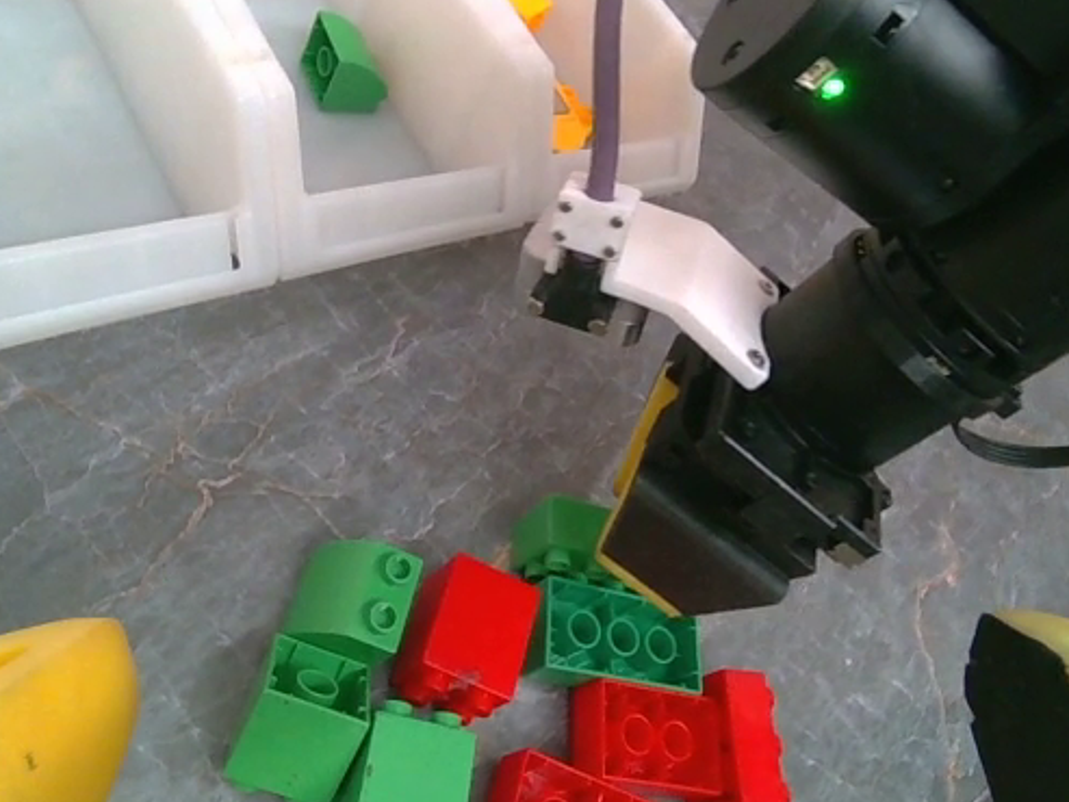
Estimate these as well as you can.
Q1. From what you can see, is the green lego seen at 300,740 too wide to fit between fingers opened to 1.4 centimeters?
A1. Yep.

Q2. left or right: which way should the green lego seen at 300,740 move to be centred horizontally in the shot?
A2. Right.

